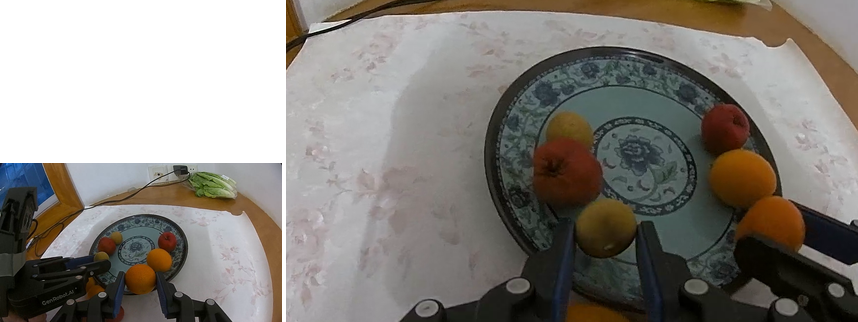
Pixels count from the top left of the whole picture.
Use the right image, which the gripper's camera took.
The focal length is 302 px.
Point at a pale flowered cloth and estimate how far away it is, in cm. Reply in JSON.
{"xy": [345, 160], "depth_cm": 13.2}
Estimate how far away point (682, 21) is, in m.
0.318
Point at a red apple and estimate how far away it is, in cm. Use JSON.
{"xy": [566, 172], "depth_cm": 12.5}
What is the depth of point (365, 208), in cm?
12.2
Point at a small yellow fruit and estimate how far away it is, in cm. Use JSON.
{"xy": [568, 128], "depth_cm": 15.0}
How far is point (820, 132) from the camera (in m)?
0.238
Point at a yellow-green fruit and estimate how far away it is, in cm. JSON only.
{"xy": [607, 227], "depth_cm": 11.0}
